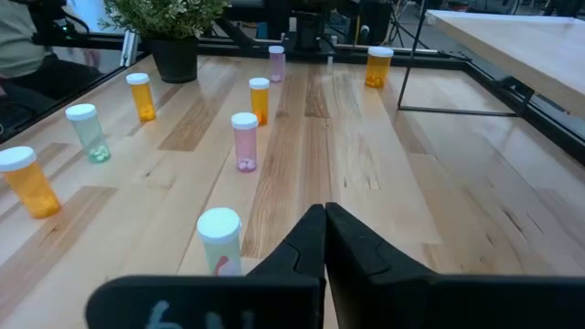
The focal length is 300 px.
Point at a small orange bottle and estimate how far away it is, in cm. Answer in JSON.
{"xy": [25, 177], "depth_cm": 23.7}
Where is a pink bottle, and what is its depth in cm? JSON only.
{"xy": [244, 120], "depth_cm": 30.1}
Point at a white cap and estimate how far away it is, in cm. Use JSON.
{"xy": [218, 223], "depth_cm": 18.6}
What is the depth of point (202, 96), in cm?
49.5
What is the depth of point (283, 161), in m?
0.35
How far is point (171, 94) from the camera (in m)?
0.50
